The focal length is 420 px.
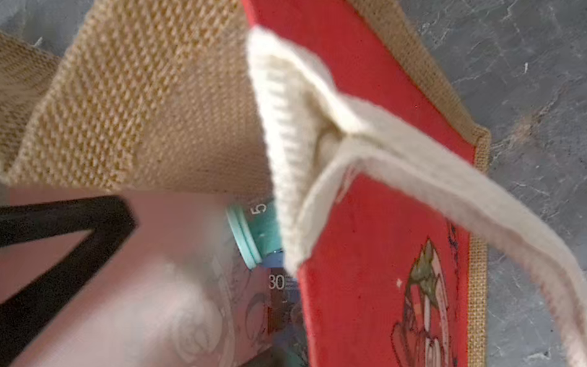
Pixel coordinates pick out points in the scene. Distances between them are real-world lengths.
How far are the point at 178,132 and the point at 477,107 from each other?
23.6 centimetres

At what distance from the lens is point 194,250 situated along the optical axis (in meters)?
0.23

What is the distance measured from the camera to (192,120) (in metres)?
0.12

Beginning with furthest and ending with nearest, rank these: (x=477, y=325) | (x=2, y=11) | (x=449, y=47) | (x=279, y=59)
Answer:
(x=2, y=11) → (x=449, y=47) → (x=477, y=325) → (x=279, y=59)

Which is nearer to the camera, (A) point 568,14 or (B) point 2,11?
(A) point 568,14

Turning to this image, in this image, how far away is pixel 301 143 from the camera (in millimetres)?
73

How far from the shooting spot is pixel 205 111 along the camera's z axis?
0.385 ft

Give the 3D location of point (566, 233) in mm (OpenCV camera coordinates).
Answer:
(178, 30, 250)

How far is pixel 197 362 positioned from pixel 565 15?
30.3 cm

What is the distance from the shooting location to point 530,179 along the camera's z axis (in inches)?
10.44

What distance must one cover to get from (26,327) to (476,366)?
25.1cm

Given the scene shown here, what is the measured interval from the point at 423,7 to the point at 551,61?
98mm

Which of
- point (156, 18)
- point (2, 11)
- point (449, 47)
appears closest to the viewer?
point (156, 18)

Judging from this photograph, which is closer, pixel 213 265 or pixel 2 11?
pixel 213 265

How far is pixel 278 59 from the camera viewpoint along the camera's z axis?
7.3cm

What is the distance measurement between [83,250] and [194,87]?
78 mm

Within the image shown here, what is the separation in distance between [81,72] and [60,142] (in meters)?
0.02

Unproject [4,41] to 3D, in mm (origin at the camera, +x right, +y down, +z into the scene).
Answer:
(-89, -39, 151)

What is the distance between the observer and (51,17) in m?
0.54

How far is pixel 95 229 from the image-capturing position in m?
0.16

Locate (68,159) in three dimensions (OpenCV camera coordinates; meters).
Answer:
(-0.054, -0.004, 0.111)

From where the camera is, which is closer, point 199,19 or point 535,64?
point 199,19

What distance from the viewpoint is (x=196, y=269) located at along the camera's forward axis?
0.23 metres
